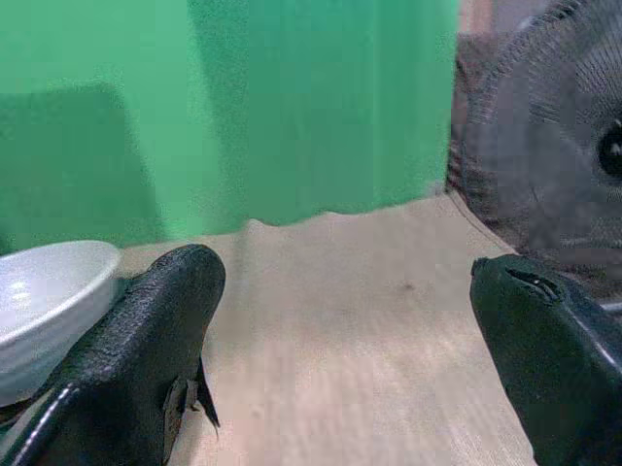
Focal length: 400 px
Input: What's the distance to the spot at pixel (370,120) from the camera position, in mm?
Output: ~396 millimeters.
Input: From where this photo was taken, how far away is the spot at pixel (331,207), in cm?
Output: ~43.5 centimeters.
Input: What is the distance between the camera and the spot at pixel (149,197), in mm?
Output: ~404 millimeters.
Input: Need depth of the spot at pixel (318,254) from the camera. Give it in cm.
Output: ~37.7 centimeters.
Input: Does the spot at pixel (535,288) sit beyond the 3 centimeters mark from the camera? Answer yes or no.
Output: Yes.
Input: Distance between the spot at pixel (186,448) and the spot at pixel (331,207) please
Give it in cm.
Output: ~27.9 centimeters.
